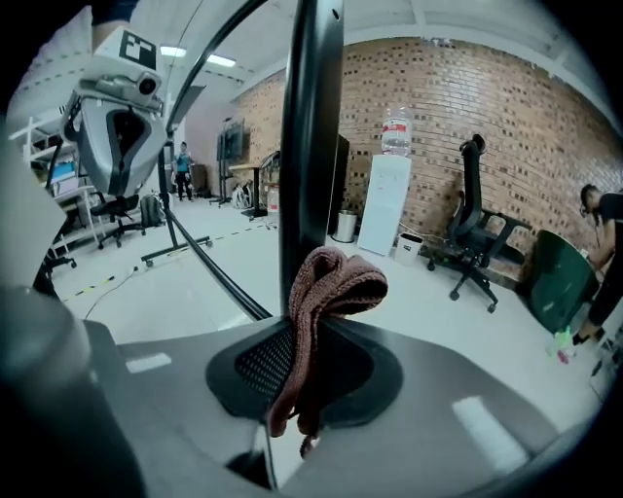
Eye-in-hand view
Input: how far between the surface at (364, 176) and the cloth at (332, 282)
1: 0.21 m
2: 0.81 m
3: 1.59 m
4: 0.41 m
Output: 3
Input: how far away is the cloth at (332, 282) from the camera in this shot
1: 0.16 m
2: 0.04 m
3: 0.06 m
4: 0.10 m
Output: 4
Input: What distance separates the surface at (413, 195) from the camera?
1: 0.62 m
2: 1.16 m
3: 0.33 m
Output: 2
Input: For my depth test, please say which of the surface at (220, 140) and the surface at (414, 335) is the farther object.
1: the surface at (220, 140)
2: the surface at (414, 335)
Output: 1
Input: What's the range from the camera to the surface at (364, 176)?
1: 3.80 m
2: 1.37 m
3: 2.29 m
Output: 2
Input: depth from camera for the surface at (220, 168)
1: 4.63 m
2: 2.47 m
Output: 2
Input: i need the depth for the surface at (230, 127)
1: 4.91 m
2: 2.10 m
3: 7.51 m
4: 3.21 m
Output: 2
